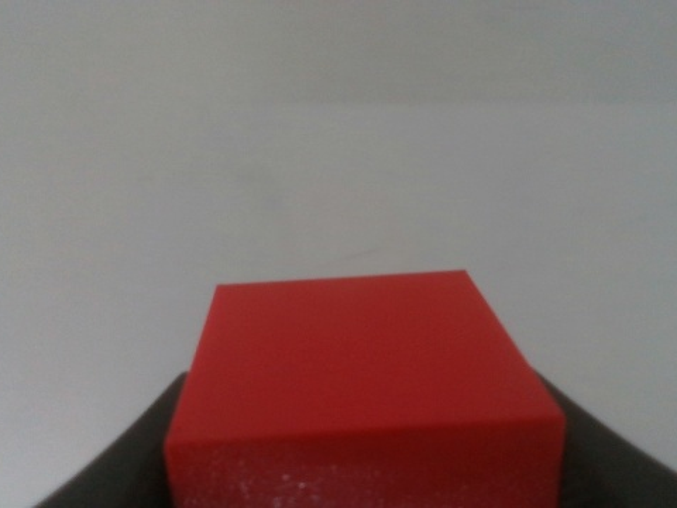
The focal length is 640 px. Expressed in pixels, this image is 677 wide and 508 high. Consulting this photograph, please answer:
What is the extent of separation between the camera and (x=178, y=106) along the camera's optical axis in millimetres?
187

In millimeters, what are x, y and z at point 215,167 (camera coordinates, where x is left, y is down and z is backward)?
(37, -26, -194)

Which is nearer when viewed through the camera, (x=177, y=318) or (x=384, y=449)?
(x=384, y=449)

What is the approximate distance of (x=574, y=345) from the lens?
215mm

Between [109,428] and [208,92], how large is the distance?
4.77 inches

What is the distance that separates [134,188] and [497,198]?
0.365ft

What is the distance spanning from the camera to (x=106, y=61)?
0.599 ft

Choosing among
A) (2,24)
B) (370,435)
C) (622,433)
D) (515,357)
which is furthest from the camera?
(622,433)

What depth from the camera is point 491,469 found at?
0.08 metres

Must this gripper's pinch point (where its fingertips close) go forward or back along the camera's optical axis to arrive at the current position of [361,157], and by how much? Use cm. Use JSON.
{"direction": "forward", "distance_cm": 7.4}

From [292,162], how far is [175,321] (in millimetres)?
66

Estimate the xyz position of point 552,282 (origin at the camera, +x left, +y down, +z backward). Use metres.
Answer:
(-0.070, 0.009, -0.207)

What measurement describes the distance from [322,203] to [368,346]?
0.10 metres

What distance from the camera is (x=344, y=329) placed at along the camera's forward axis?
4.10 inches

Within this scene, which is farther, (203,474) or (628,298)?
(628,298)

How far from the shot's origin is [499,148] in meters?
0.19

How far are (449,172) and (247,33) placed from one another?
7.2cm

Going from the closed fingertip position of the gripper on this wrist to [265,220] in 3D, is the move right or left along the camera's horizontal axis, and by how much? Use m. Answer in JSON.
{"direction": "left", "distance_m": 0.028}

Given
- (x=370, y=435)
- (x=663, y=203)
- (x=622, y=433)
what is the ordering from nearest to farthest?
(x=370, y=435) → (x=663, y=203) → (x=622, y=433)

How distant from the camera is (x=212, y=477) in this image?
0.267 ft

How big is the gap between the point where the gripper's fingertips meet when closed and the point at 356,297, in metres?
0.02

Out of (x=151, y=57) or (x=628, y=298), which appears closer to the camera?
(x=151, y=57)

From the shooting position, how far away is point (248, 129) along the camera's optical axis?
0.19 meters

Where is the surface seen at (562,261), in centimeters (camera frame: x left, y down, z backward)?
(-7.2, 0.3, -20.5)

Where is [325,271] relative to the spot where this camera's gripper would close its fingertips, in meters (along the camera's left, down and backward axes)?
(0.010, -0.023, -0.087)

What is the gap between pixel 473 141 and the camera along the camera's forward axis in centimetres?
19.2
